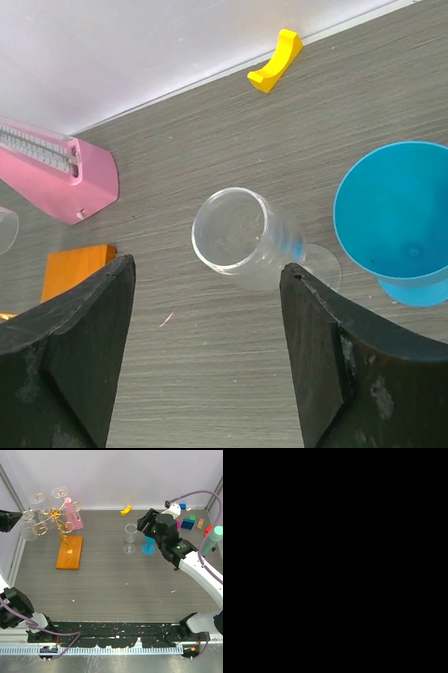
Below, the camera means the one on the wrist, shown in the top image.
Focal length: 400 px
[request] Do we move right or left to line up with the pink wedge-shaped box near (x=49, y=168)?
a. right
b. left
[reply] b
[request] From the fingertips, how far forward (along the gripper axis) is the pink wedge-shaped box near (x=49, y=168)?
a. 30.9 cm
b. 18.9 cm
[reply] a
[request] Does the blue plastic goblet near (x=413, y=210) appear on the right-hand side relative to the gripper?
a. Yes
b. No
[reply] a
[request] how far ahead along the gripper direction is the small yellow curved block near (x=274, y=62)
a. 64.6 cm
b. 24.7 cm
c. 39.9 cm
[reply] c
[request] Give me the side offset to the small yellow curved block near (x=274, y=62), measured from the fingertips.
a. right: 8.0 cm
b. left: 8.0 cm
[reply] a
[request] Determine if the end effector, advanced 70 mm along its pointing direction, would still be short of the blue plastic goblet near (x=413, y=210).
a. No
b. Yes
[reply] b
